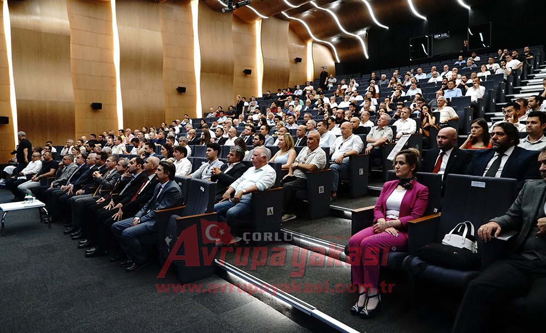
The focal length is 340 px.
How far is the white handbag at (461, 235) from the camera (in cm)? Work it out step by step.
Opposite edges: (441, 240), (476, 240)
Physical size ≈ 17.4 cm
Size in the image = 476 - 441 = 35 px
Distance = focal length × physical size / size in the image = 340 × 17.4 / 35 = 169.0 cm
